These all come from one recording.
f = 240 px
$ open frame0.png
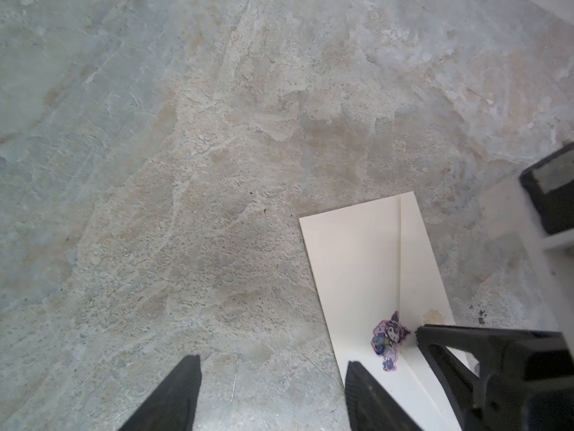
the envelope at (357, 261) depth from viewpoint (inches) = 7.6
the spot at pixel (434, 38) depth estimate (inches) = 10.9
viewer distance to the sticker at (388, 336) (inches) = 7.3
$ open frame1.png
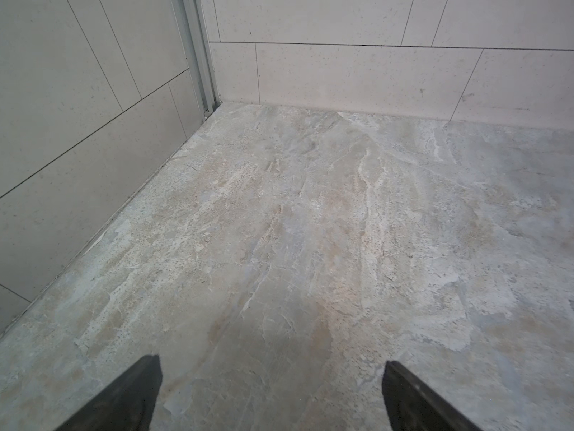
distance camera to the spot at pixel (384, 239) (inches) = 8.7
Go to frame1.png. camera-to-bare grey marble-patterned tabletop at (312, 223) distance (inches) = 9.3
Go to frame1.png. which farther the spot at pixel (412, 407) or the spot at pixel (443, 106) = spot at pixel (443, 106)
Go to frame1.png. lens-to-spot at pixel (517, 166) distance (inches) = 11.4
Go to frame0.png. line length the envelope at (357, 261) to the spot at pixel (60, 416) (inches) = 8.2
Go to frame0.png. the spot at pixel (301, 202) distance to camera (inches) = 7.6
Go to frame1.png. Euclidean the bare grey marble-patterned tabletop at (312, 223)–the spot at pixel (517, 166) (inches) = 9.7
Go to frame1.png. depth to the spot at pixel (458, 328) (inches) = 6.7
